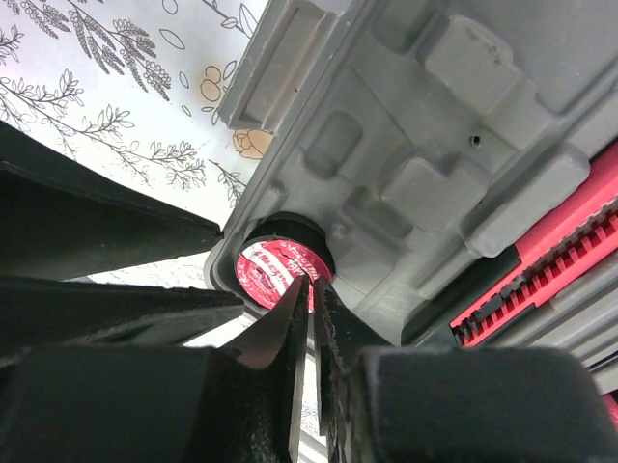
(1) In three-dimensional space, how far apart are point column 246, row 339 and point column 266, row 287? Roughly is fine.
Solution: 0.07 m
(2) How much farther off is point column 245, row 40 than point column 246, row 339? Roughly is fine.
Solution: 0.05 m
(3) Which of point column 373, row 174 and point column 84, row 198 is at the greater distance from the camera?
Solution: Point column 373, row 174
